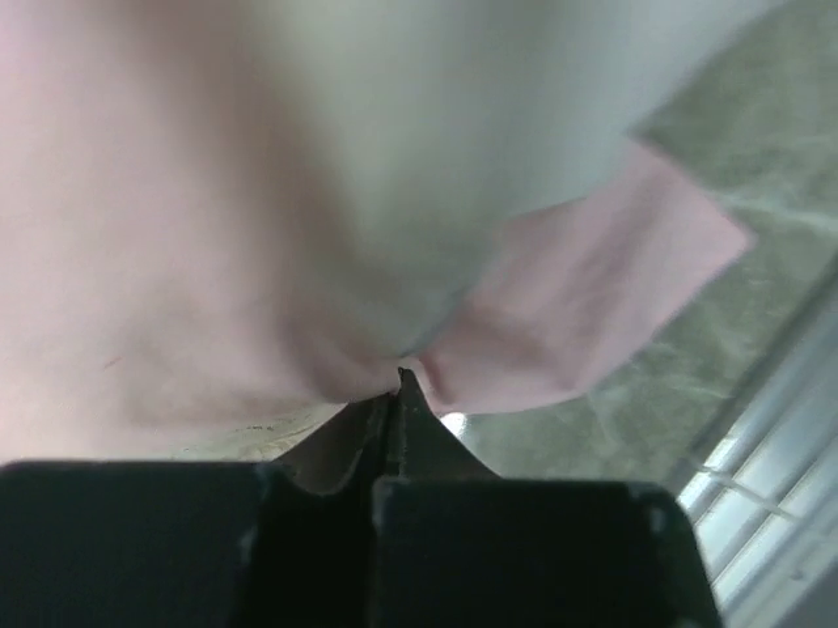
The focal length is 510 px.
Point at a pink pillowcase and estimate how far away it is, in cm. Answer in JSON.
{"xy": [576, 288], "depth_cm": 22.7}
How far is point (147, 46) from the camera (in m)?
0.196
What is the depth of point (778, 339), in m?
0.242
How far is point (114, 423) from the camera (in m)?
0.224
